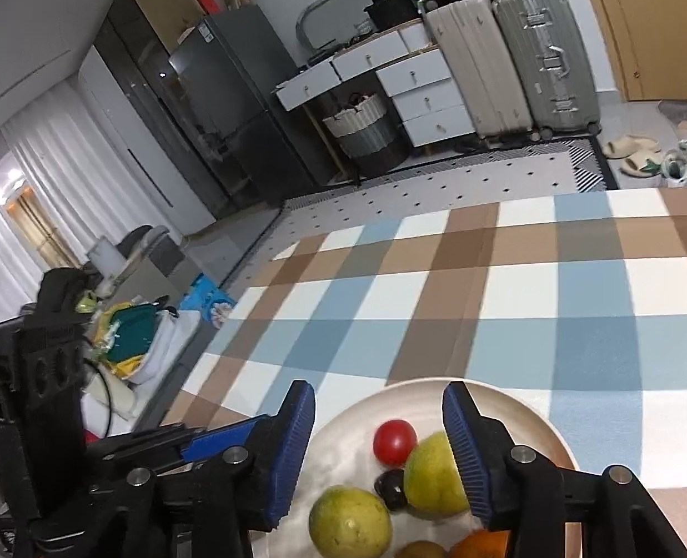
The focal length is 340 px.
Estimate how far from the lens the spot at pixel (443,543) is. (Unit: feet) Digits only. 0.5
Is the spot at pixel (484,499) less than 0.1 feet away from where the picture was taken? no
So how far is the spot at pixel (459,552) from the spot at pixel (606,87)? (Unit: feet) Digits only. 7.4
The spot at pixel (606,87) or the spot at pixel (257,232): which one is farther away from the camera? spot at pixel (257,232)
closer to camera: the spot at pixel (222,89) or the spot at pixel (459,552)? spot at pixel (459,552)
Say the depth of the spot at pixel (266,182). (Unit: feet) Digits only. 7.8
